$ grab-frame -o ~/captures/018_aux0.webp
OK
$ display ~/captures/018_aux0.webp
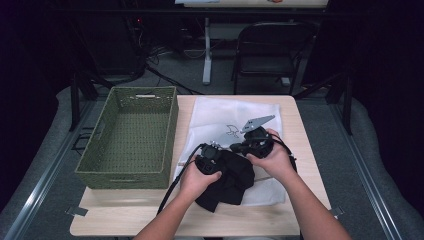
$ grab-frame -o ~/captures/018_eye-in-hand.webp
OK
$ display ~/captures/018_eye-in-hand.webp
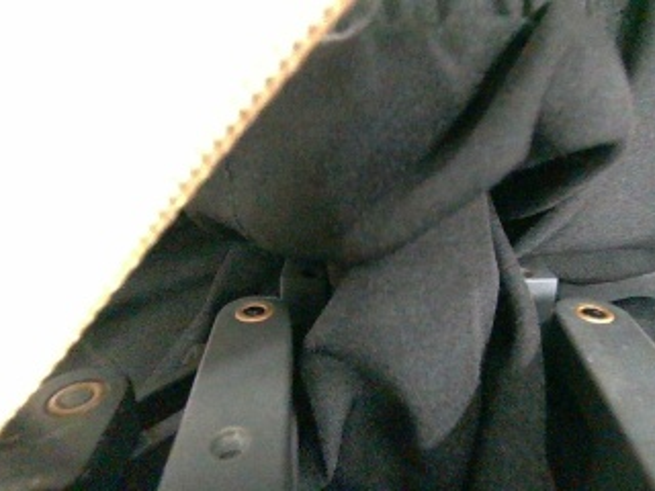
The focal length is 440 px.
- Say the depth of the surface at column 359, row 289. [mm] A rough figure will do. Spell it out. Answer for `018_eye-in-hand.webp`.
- Seventy-one millimetres
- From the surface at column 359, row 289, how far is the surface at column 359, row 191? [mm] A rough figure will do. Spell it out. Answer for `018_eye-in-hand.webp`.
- Sixteen millimetres
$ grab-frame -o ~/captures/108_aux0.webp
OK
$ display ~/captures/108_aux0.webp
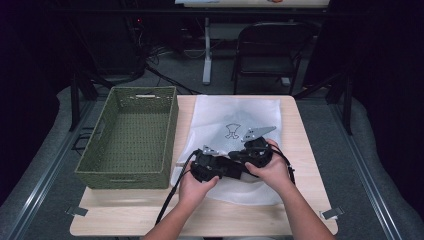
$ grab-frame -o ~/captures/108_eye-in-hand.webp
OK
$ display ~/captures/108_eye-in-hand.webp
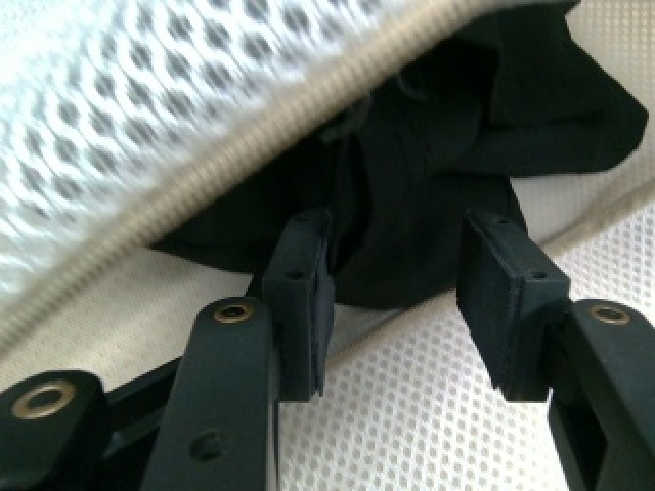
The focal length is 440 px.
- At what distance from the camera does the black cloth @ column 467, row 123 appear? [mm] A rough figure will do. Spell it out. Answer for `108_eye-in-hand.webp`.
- One hundred forty millimetres
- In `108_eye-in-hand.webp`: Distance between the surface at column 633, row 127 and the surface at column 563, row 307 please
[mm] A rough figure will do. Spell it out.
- One hundred thirty-six millimetres
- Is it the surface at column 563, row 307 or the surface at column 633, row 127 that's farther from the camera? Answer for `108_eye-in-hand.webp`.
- The surface at column 633, row 127
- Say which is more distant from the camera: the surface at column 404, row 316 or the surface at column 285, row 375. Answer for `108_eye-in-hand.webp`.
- The surface at column 404, row 316
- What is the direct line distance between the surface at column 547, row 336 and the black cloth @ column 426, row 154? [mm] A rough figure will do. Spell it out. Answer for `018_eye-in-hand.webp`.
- Thirty-seven millimetres
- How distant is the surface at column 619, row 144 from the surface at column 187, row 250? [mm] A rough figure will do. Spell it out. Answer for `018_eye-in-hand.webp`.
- Ninety-two millimetres
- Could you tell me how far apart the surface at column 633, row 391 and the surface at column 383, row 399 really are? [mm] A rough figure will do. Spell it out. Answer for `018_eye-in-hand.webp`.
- Thirty-three millimetres
